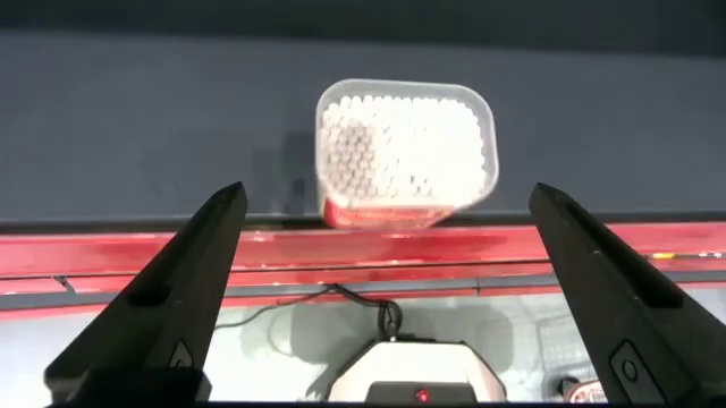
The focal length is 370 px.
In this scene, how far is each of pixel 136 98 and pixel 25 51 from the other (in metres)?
0.08

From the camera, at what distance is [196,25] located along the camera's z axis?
0.27 m

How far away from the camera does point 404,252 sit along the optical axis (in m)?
0.27

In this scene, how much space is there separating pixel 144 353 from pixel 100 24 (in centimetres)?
28.6

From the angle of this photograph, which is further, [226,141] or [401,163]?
[226,141]

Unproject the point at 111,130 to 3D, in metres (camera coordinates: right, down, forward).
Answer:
(-0.164, -0.053, 0.239)

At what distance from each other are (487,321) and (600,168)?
0.97m

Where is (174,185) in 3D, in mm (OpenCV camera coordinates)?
(-121, -17, 235)

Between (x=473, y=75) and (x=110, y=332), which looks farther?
(x=473, y=75)

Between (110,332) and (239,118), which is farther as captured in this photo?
(239,118)

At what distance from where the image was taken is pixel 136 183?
0.23 metres

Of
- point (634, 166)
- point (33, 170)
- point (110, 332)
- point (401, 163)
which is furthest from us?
point (634, 166)

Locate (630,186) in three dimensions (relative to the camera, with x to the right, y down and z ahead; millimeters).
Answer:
(198, -20, 279)

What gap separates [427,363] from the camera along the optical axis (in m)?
0.91

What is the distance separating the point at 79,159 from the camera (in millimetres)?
231

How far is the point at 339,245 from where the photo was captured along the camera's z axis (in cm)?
25.3

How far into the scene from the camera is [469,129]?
19.0cm

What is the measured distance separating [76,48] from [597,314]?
0.33m

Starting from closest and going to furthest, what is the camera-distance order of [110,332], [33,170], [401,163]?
[110,332] < [401,163] < [33,170]

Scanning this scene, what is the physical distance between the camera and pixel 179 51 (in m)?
0.26

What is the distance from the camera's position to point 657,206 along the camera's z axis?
0.28 metres

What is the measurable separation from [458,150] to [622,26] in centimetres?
26.0

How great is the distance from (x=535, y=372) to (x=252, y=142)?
123.5cm
